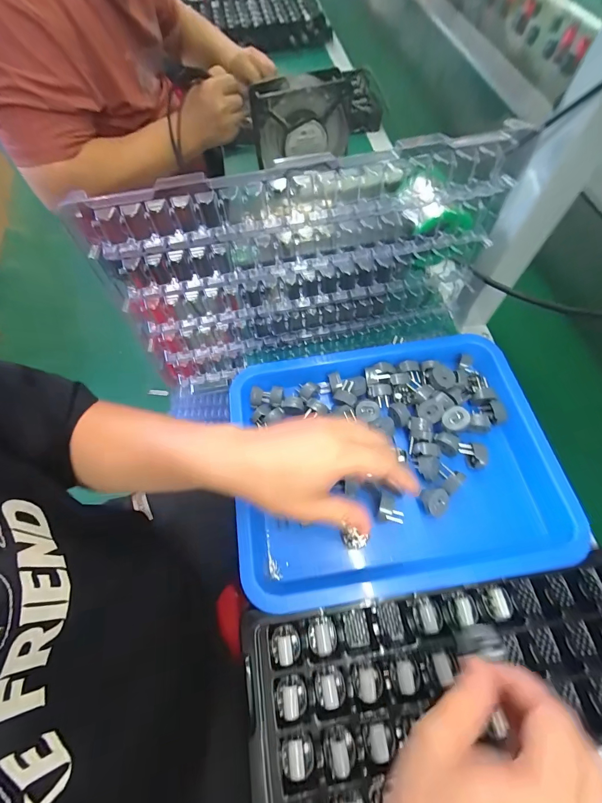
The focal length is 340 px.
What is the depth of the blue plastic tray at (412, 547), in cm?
37.6
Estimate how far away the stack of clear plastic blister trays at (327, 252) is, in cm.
34.8
